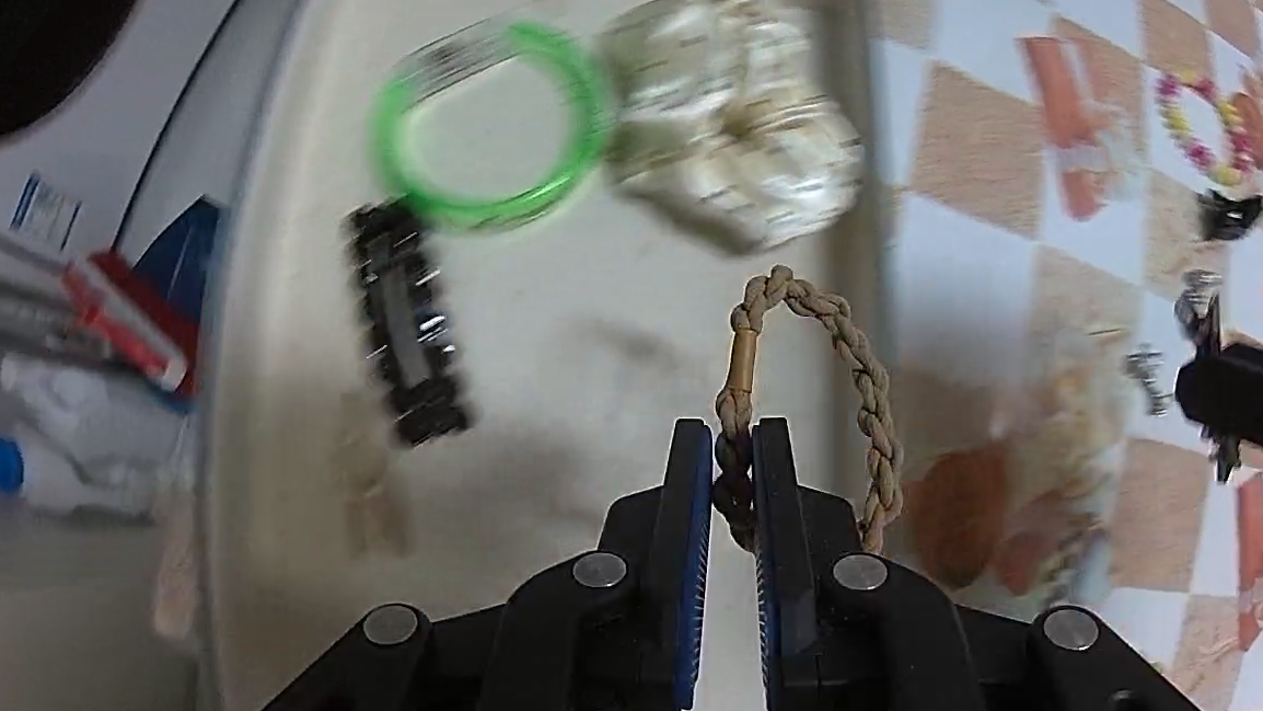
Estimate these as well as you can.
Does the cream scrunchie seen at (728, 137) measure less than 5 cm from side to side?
No
